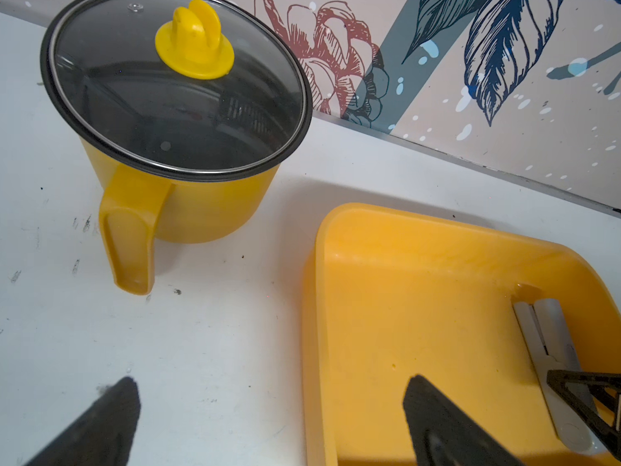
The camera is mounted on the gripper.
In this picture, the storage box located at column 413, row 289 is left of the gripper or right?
right
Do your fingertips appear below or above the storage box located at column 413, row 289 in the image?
below
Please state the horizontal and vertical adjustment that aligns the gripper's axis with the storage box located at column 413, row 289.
160 mm right, 108 mm down
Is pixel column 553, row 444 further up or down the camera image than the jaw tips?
down
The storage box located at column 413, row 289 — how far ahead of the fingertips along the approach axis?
about 189 mm
